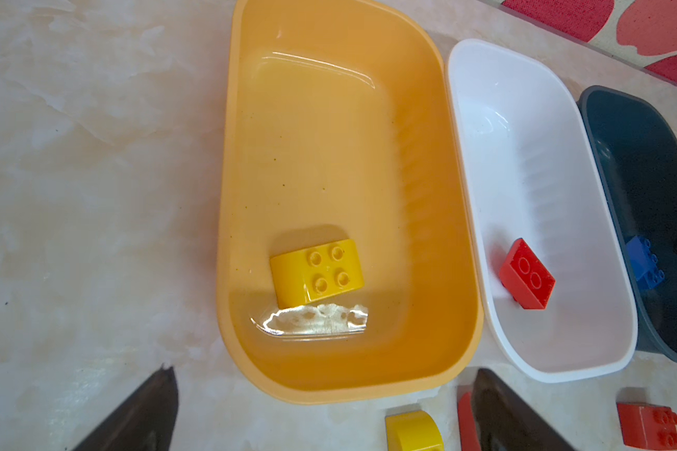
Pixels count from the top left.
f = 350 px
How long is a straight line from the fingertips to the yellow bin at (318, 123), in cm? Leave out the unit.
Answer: 21.6
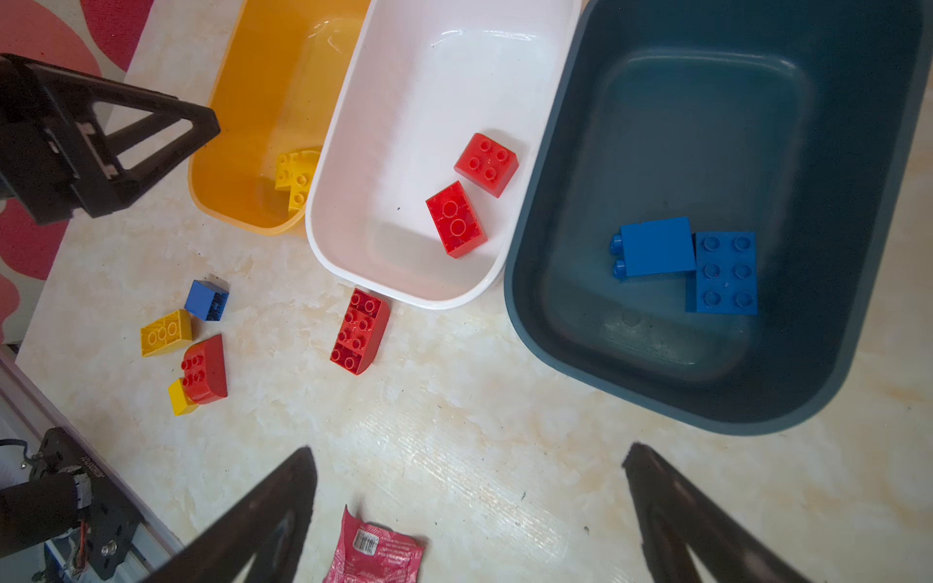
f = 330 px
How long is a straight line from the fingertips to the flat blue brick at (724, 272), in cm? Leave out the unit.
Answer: 19.6
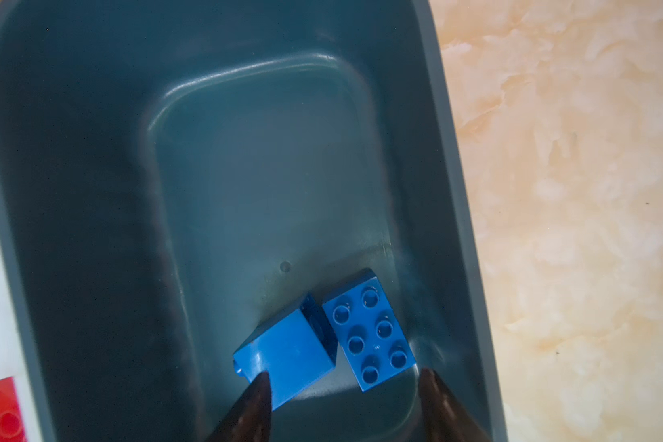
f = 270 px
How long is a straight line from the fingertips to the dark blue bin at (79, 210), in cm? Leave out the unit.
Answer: 13.3
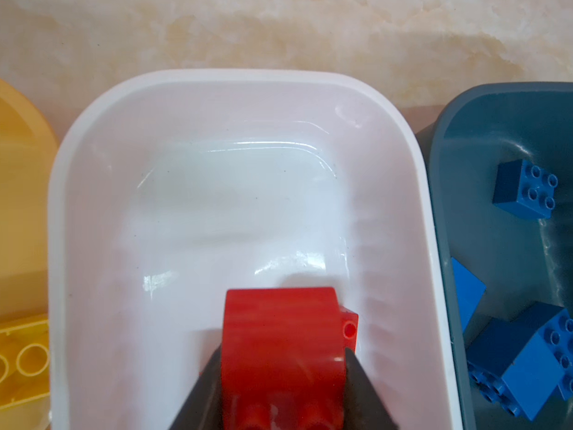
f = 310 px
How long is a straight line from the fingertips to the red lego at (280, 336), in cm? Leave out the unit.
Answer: 2.3
